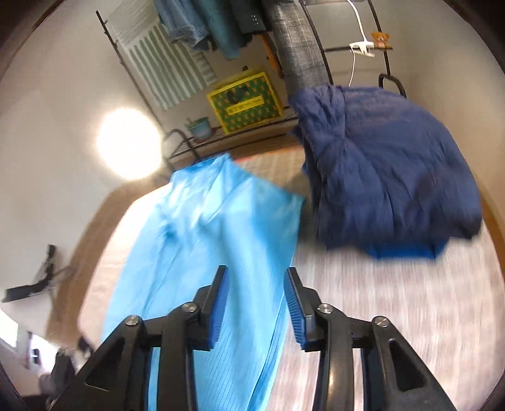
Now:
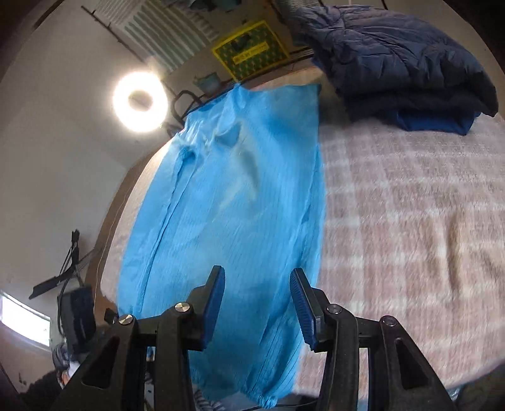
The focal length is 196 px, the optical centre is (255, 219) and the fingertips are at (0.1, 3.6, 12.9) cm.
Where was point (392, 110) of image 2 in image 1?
[368, 242]
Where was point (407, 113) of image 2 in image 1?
[381, 243]
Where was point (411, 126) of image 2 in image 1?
[381, 254]
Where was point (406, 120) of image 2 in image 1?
[378, 248]
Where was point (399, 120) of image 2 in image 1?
[371, 250]
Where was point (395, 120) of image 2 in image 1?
[367, 249]
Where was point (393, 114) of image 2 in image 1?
[368, 243]
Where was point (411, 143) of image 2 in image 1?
[375, 282]
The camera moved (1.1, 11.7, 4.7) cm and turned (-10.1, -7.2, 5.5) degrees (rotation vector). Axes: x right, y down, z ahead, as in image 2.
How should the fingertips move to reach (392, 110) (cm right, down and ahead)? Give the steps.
Same point in image 1: (368, 242)
Lens distortion: too large to triangulate
Estimated depth ≈ 17.2 cm
Right of the camera ≈ 17.3 cm
Down from the camera ≈ -13.7 cm
Offset = (right, down, depth) - fingertips = (17.3, -13.7, 17.2) - (0.1, 3.6, 12.9) = (17.2, -17.3, 4.3) cm
Between the fingers? no
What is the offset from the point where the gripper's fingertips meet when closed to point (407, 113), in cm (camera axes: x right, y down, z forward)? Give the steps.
Same point in image 1: (381, 243)
Lens distortion: too large to triangulate
Estimated depth ≈ 16.0 cm
Right of the camera ≈ 18.9 cm
Down from the camera ≈ -13.1 cm
Offset = (right, down, depth) - fingertips = (18.9, -13.1, 16.0) - (0.1, 3.6, 12.9) = (18.8, -16.7, 3.1) cm
Between the fingers? no
